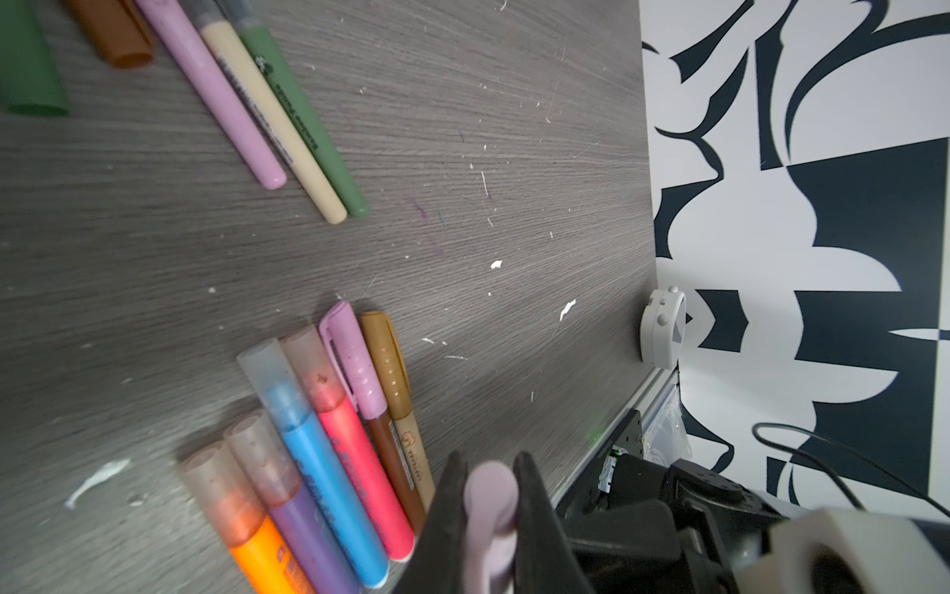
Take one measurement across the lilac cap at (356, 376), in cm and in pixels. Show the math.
Real size ≈ 5.7 cm
Edges: (331, 309), (373, 418)
Size in pixels = √((373 − 331)² + (418 − 309)²) = 117 px
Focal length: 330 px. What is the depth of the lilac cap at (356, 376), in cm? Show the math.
Distance = focal length × real size / size in pixels = 330 × 5.7 / 117 = 16.1 cm
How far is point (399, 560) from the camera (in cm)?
18.1
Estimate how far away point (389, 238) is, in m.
0.190
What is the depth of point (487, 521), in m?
0.071
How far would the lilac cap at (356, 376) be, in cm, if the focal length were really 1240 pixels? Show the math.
Distance = focal length × real size / size in pixels = 1240 × 5.7 / 117 = 60.4 cm
